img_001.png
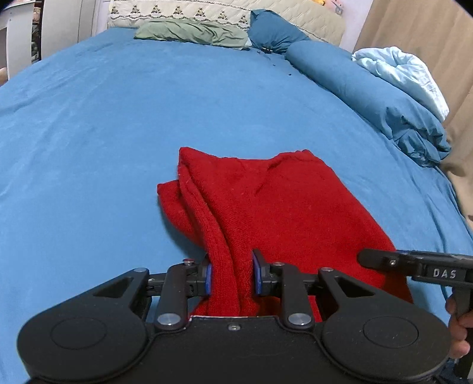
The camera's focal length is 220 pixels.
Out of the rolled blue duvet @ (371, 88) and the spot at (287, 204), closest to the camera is the spot at (287, 204).
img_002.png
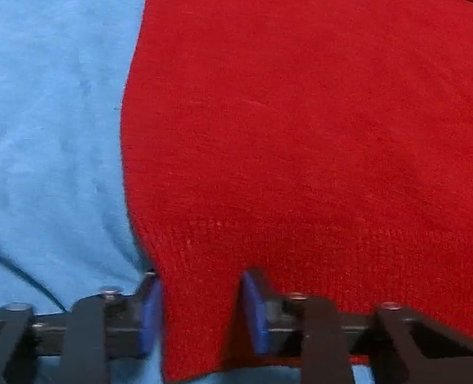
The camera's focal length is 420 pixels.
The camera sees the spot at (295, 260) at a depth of 6 inches.
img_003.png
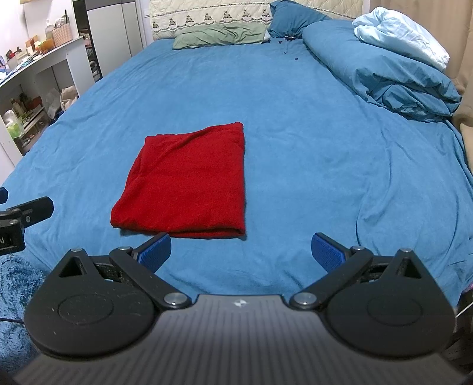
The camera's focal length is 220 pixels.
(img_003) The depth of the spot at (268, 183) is 16 inches.
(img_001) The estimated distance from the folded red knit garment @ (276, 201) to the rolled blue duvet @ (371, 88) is 27 inches.
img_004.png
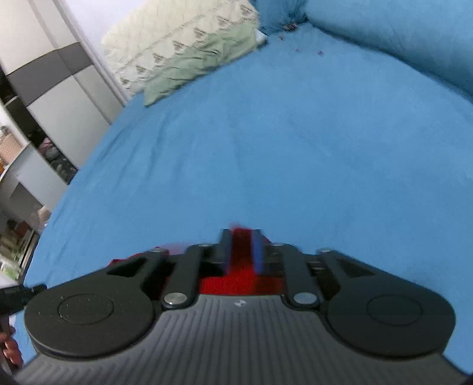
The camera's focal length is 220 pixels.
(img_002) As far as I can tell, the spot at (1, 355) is 3 inches from the camera.
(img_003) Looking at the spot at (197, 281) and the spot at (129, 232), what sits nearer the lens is the spot at (197, 281).
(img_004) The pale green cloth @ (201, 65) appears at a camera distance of 33 inches.
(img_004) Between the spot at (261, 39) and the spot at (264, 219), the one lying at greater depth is the spot at (261, 39).
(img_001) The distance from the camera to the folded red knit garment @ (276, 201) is 8 inches.
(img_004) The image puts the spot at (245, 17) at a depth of 38 inches.
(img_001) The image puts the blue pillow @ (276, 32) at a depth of 48 inches.
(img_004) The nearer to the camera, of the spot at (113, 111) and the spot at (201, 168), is the spot at (201, 168).
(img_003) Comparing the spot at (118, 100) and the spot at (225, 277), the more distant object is the spot at (118, 100).
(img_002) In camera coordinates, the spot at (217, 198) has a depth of 6 inches.
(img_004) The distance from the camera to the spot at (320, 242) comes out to 7 inches.
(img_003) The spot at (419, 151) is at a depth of 18 inches.
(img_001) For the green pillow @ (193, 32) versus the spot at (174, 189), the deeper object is the green pillow @ (193, 32).
